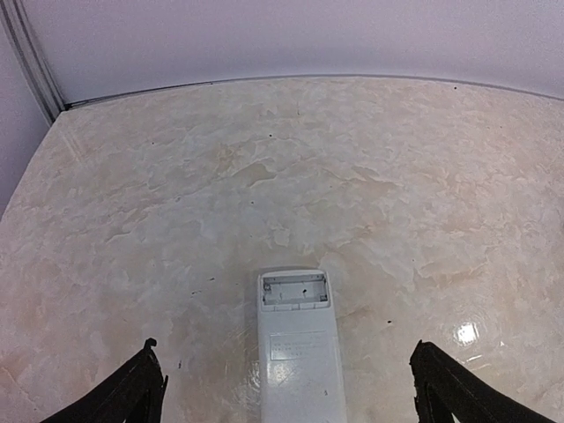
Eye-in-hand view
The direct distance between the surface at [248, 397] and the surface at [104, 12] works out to fifty-one centimetres.
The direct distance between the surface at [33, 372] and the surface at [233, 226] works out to twenty-three centimetres.
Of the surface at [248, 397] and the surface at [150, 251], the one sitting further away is the surface at [150, 251].
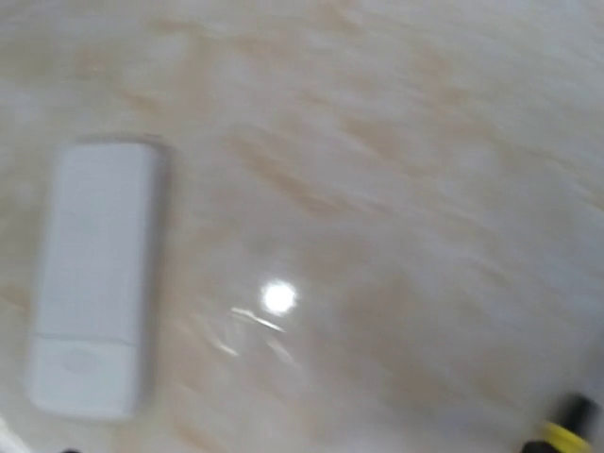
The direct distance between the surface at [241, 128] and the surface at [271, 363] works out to thirteen centimetres.
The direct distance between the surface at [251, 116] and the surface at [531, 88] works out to seventeen centimetres.
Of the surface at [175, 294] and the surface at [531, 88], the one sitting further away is the surface at [531, 88].
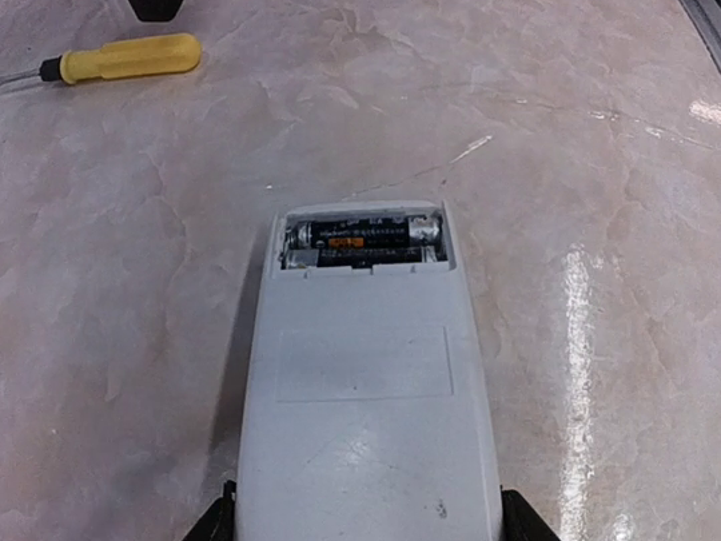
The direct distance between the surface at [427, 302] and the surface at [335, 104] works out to eleven centimetres.
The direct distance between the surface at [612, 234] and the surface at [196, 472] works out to sixteen centimetres.
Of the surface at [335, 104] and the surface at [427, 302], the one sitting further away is the surface at [335, 104].
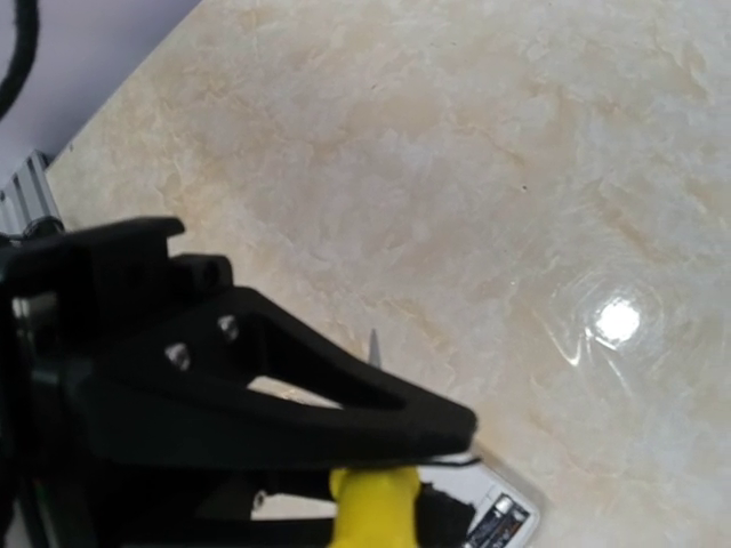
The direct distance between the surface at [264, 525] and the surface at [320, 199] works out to thirty-five centimetres.
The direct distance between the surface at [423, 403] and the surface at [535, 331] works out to twenty-six centimetres.
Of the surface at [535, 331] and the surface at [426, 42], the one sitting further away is the surface at [426, 42].
